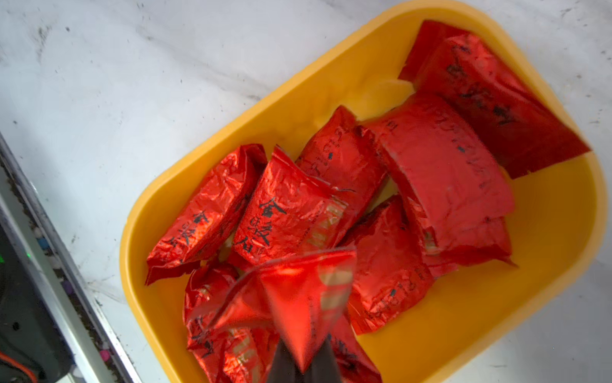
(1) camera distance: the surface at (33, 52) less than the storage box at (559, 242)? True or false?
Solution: False.
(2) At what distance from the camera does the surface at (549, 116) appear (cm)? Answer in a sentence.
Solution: The z-distance from the camera to the surface at (549, 116) is 13.6cm.
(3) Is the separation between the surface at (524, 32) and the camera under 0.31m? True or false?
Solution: True.
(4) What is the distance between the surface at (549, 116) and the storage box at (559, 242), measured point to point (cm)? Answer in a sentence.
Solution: The estimated distance from the storage box at (559, 242) to the surface at (549, 116) is 6.5cm.
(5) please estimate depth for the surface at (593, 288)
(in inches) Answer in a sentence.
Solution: The range from the camera to the surface at (593, 288) is 7.8in.
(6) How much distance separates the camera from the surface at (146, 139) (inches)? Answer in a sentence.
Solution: The distance between the lens and the surface at (146, 139) is 8.1in.
